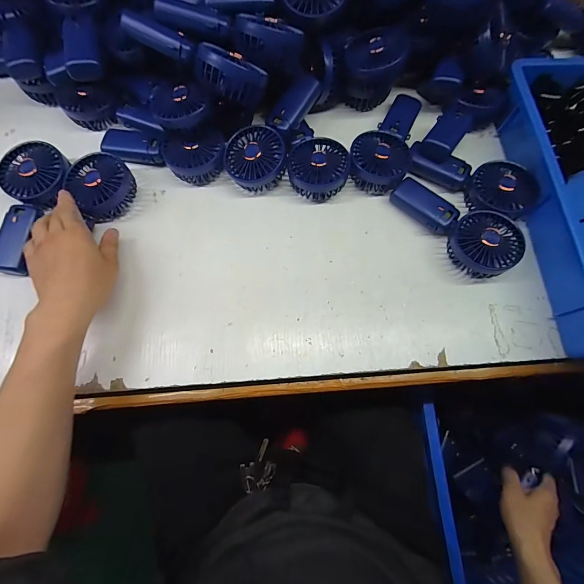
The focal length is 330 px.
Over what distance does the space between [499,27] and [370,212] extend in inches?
11.51

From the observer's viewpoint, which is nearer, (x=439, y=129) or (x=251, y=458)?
(x=439, y=129)

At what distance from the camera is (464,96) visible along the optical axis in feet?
1.621

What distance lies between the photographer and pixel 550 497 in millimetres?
490

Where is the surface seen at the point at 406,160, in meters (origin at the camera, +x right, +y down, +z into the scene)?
(0.161, -0.187, 0.462)

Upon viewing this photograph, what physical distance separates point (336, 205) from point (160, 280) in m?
0.271

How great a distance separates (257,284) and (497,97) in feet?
1.554

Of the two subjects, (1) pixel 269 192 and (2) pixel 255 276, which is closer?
(2) pixel 255 276

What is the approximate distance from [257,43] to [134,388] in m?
0.448

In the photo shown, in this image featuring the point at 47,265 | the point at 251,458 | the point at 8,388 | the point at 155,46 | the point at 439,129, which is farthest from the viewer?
the point at 251,458

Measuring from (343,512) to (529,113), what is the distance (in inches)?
23.38

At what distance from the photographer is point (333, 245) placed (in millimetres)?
462

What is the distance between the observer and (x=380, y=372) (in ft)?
1.360

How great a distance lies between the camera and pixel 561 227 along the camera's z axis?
16.19 inches

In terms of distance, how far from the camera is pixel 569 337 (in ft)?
1.346

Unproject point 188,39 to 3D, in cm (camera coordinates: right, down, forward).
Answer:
(-12.6, -30.8, 39.8)

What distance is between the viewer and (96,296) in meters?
0.358

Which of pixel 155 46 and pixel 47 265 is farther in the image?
pixel 155 46

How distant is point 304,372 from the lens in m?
0.405

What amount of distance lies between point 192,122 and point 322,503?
1.774 ft

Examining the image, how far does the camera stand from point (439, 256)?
45.6 centimetres

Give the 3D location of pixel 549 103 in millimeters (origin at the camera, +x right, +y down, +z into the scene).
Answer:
(387, -282, 490)

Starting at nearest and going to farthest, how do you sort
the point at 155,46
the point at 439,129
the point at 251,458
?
the point at 155,46 → the point at 439,129 → the point at 251,458
